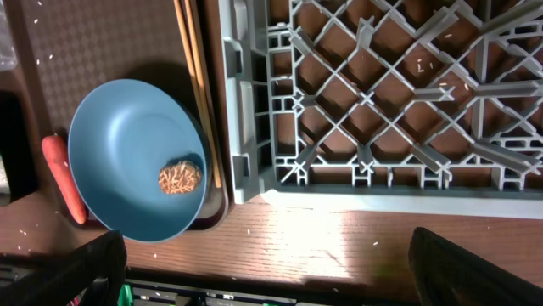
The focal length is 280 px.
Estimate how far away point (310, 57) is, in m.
0.297
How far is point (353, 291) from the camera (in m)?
0.338
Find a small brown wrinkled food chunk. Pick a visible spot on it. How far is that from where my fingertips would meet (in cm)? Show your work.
Where the fingertips would meet: pixel (268, 252), depth ≈ 9.5 cm
Small brown wrinkled food chunk: pixel (180, 177), depth ≈ 34.1 cm
Ahead = object depth - fingertip depth = 34.1 - 9.5 = 24.6 cm
Right of the fingertips ≈ -11.0 cm
Down from the fingertips ≈ -0.3 cm
Straight-line distance = √(ahead² + right² + down²) = √(24.6² + (-11.0)² + (-0.3)²) = 26.9 cm
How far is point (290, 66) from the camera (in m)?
0.302
